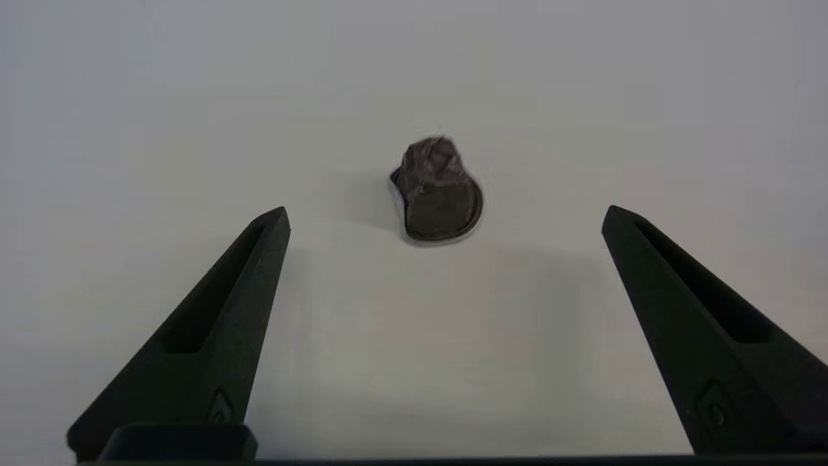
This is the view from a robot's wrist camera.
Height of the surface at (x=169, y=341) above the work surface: 6.0 cm.
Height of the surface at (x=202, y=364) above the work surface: 6.5 cm.
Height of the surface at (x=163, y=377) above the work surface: 6.6 cm.
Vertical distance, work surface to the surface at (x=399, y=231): 0.0 cm.
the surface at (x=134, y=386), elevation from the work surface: 6.7 cm.
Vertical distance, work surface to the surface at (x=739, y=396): 6.9 cm.
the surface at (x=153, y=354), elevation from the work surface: 6.4 cm.
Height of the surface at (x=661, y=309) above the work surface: 5.2 cm.
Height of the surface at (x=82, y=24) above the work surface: 0.0 cm.
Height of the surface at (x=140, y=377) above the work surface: 6.6 cm.
